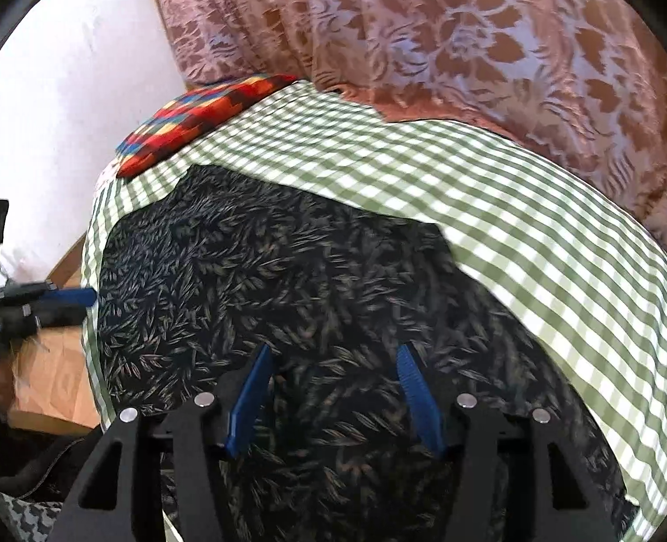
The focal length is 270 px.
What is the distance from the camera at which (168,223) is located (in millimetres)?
225

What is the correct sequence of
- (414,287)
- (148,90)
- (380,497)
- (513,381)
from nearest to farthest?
(380,497) < (513,381) < (414,287) < (148,90)

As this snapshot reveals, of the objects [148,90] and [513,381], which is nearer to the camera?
[513,381]

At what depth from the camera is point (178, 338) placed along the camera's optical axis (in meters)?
0.15

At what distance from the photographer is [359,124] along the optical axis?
0.34 meters

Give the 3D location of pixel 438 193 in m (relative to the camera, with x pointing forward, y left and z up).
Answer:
(0.232, -0.097, 0.073)

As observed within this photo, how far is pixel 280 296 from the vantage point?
16.9cm

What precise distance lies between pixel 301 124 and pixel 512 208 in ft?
1.10

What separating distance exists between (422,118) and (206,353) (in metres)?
0.39

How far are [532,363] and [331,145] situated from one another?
0.31 m

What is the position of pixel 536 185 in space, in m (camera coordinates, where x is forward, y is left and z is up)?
(0.222, -0.220, 0.096)

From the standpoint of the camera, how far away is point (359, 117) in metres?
0.36

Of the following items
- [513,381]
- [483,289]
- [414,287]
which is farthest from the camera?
[414,287]

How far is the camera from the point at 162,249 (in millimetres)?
208

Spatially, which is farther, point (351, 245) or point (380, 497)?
point (351, 245)

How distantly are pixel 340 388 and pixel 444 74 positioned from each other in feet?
1.45

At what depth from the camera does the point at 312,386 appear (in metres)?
0.13

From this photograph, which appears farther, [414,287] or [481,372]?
[414,287]

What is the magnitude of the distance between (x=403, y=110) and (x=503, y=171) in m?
0.18

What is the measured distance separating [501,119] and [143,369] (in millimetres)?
513

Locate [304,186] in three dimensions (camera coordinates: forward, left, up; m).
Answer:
(0.261, 0.029, 0.085)

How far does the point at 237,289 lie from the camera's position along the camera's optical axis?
0.17 meters

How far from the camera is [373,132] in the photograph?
320 millimetres
